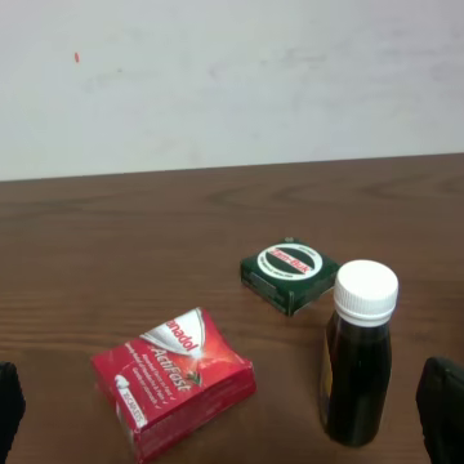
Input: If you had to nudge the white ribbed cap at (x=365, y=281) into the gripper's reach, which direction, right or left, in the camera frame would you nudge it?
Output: Left.
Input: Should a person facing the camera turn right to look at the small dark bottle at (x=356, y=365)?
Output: No.
